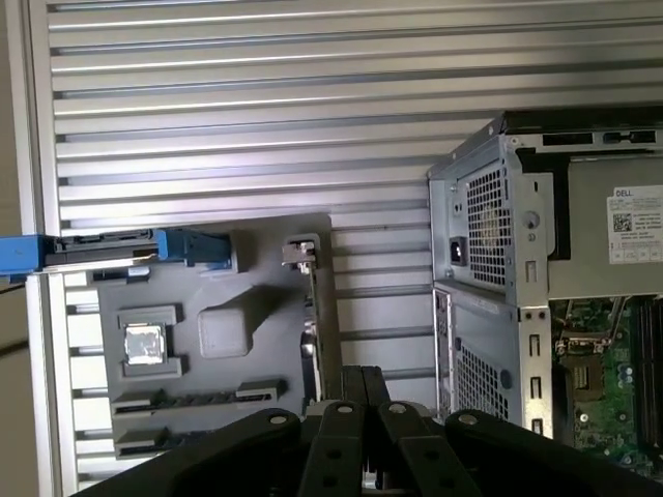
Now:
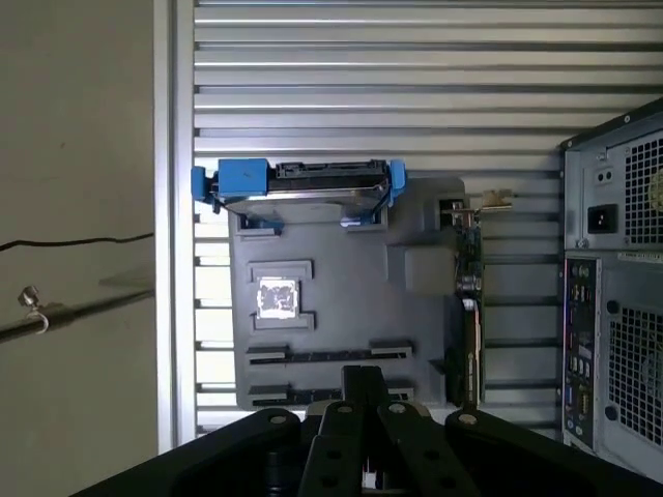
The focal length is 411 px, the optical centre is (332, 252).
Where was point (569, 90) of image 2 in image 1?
[432, 118]
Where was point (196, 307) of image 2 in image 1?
[72, 355]
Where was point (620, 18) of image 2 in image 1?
[478, 44]
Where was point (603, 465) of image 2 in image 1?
on the gripper
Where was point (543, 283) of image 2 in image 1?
[418, 313]
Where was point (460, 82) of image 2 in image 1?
[321, 116]
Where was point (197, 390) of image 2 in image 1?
[76, 438]
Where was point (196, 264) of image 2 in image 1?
[69, 312]
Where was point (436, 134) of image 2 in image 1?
[299, 170]
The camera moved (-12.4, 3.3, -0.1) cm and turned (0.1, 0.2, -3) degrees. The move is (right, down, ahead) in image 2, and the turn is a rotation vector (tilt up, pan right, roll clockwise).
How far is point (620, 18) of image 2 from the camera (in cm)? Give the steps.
In image 1: (478, 44)
Lens distortion: small
Without the rotation = (478, 44) rotated by (-0.1, -0.2, 3) degrees = (487, 53)
Shift in x = 487 − 620 = -133 px
Pixels from centre = 487 − 332 = 155 px
Depth = (focal length × move right − pixels from centre × move ahead) ÷ shift = (411 × (-12.4) − 155 × (-0.1)) ÷ (-133) = (-5096.4 − (-15.5)) ÷ (-133) = -5080.9 ÷ (-133) = 38.2 cm
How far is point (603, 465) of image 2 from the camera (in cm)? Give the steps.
In image 1: it moves with the camera, so can't triangulate
Depth ≈ 8.6 cm
